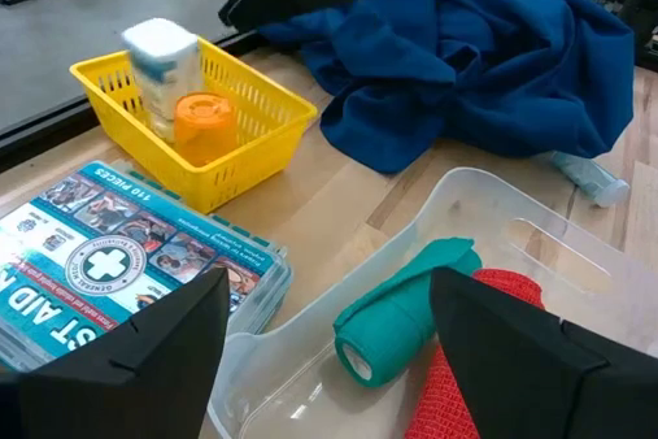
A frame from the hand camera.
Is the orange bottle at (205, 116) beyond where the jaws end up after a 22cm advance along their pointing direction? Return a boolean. False
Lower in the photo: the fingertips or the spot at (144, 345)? The spot at (144, 345)
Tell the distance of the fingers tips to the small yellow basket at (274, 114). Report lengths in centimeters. 24.1cm
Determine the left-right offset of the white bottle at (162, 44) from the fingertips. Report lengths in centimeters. 10.0cm to the left
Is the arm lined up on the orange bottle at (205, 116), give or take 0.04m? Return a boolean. False
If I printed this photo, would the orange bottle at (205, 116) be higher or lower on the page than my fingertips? Higher
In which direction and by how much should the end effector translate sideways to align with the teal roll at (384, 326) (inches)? 1.3in to the right
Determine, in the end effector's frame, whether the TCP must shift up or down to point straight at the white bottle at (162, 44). Up
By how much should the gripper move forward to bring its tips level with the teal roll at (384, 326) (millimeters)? 75mm
